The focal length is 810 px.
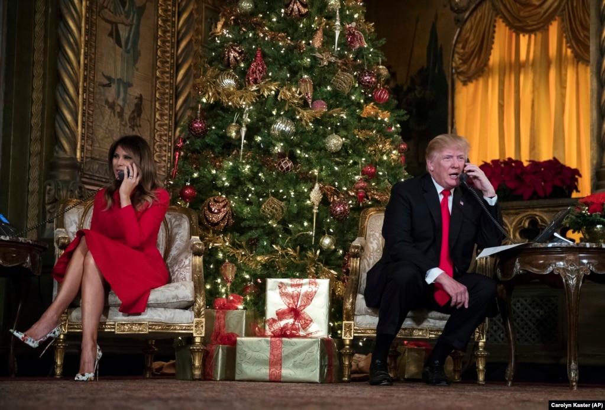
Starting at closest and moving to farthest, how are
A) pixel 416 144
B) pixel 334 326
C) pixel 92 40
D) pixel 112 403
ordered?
pixel 112 403 → pixel 334 326 → pixel 92 40 → pixel 416 144

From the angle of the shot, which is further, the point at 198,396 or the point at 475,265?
the point at 475,265

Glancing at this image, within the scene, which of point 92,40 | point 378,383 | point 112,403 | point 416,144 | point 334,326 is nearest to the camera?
point 112,403

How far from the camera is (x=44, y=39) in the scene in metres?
6.07

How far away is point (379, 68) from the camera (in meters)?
6.04

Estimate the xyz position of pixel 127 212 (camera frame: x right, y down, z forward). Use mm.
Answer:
(-904, 40, 4207)

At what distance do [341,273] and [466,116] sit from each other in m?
3.80

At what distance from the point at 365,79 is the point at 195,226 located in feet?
5.88

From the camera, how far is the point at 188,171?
5.64m

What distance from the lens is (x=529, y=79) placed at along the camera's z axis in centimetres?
841

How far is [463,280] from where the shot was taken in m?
4.01

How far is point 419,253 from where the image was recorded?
3963mm

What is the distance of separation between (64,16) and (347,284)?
3.23m

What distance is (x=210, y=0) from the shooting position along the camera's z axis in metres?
7.46

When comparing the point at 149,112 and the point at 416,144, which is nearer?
the point at 149,112

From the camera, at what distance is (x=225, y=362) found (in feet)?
14.9

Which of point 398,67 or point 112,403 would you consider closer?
point 112,403

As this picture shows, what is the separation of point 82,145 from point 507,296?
3.49m

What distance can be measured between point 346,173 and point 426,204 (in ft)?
4.92

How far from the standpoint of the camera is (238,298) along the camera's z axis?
205 inches

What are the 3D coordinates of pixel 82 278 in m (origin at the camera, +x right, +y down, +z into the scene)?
(-1.09, 0.37, 4.05)

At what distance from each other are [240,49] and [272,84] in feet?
1.16

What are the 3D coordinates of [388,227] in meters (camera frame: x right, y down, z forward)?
(0.44, 0.11, 4.12)
